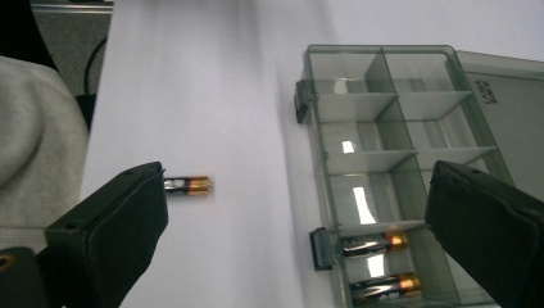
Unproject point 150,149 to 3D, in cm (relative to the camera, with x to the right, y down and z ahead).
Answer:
(-9.8, -0.4, 22.6)

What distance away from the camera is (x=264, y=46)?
27.8 centimetres

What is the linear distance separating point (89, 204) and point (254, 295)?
154 mm

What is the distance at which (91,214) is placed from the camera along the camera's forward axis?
0.061 meters

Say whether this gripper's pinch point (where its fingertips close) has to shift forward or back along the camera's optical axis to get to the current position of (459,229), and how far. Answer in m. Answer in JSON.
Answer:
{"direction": "back", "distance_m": 0.035}

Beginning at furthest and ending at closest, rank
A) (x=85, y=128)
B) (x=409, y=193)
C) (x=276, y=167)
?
1. (x=85, y=128)
2. (x=276, y=167)
3. (x=409, y=193)

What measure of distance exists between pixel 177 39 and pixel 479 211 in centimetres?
28.1

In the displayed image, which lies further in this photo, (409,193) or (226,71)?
(226,71)

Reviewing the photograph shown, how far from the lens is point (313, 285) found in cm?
19.5

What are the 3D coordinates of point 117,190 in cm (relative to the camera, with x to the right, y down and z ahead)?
(-3.9, 0.9, 7.1)

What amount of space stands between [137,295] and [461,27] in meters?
0.405

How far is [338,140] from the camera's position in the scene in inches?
9.48

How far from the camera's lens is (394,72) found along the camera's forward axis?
26.1cm

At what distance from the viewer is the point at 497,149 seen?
199 mm

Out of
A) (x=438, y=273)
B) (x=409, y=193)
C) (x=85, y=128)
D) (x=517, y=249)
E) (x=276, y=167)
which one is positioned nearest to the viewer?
(x=517, y=249)

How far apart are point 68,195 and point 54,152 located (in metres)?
0.046

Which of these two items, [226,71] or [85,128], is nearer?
[226,71]

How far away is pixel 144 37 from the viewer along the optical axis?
271mm

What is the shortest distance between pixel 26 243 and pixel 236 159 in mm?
172

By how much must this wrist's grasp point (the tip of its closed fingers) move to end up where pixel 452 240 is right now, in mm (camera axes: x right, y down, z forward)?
(44, 19, -31)

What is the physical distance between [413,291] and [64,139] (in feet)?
1.065

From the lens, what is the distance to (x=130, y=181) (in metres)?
0.076

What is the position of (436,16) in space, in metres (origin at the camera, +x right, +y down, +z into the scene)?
(0.189, -0.158, 0.316)

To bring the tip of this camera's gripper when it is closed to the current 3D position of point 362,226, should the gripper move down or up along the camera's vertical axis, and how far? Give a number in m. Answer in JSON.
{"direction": "down", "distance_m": 0.037}

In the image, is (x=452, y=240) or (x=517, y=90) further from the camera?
(x=517, y=90)

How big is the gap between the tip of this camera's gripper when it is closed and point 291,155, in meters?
0.121

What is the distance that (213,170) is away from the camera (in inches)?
8.77
